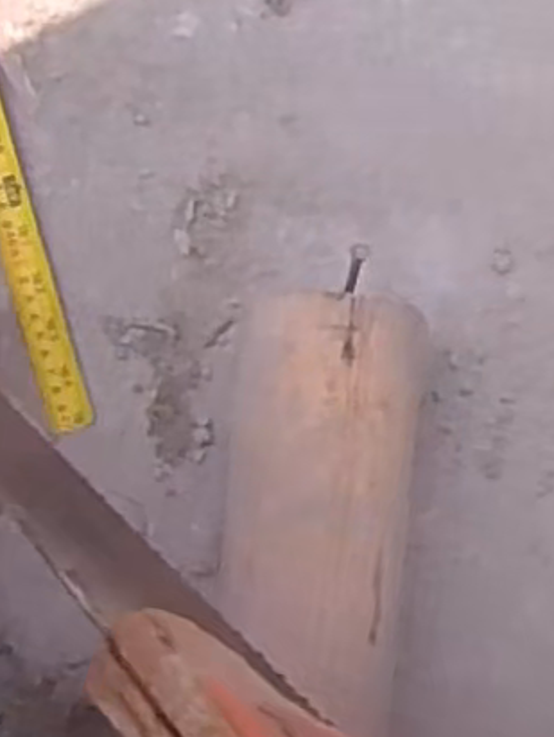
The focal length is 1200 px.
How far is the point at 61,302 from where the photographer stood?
24.37 inches

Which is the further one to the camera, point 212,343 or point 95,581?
point 212,343

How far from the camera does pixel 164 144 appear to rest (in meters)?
0.63

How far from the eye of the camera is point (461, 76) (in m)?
0.63

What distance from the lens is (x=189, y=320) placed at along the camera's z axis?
24.36 inches

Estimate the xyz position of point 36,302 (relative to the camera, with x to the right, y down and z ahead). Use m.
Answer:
(-0.123, -0.034, 0.612)

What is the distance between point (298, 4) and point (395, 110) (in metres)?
0.07

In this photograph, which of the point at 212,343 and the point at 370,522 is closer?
the point at 370,522

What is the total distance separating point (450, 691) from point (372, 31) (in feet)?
1.08

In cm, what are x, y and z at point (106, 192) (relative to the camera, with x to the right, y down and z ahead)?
(-8.8, -8.9, 62.4)

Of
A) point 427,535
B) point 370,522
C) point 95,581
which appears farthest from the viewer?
point 427,535

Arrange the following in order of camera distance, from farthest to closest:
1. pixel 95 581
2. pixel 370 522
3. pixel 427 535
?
1. pixel 427 535
2. pixel 370 522
3. pixel 95 581

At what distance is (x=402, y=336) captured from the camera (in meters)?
0.54

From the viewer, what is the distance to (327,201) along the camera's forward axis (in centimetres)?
62.2

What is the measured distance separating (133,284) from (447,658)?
24.3cm

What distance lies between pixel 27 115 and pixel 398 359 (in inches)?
9.58

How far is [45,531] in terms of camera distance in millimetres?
300

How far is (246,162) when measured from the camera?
2.054ft

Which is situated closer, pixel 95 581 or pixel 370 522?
pixel 95 581

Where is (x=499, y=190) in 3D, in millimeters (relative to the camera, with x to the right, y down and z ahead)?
(108, -85, 616)

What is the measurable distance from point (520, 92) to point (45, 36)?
0.24 metres

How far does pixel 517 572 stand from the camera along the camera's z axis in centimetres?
59.2
